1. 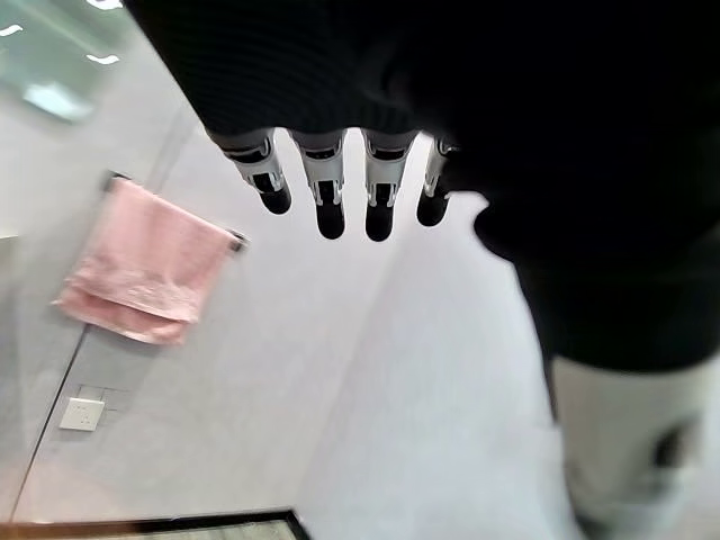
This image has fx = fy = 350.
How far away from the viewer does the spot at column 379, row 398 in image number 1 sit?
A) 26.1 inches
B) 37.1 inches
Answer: B) 37.1 inches
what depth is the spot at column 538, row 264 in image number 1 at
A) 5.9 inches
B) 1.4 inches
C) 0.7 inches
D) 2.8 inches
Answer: D) 2.8 inches
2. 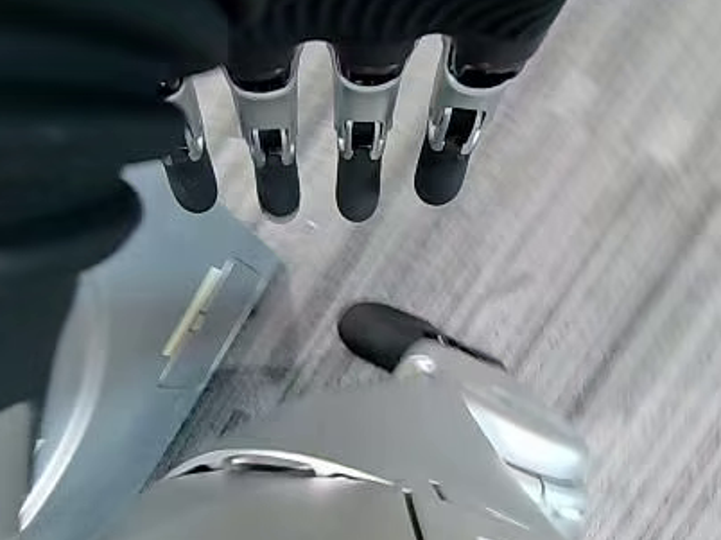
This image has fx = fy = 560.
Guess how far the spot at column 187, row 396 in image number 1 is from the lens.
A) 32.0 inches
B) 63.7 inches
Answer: A) 32.0 inches
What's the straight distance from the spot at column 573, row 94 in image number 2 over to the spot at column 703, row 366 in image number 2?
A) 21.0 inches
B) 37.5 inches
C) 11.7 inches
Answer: C) 11.7 inches
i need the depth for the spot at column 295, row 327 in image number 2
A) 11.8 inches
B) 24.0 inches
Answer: B) 24.0 inches
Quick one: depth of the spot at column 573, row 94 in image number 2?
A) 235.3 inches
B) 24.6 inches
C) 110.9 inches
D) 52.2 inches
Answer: B) 24.6 inches
